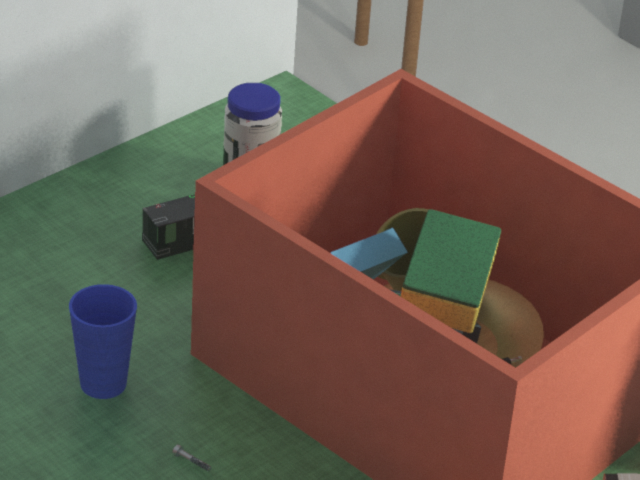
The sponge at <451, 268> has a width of 7 centimetres.
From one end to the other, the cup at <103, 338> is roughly 11 centimetres.
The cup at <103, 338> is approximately 6 centimetres in width.
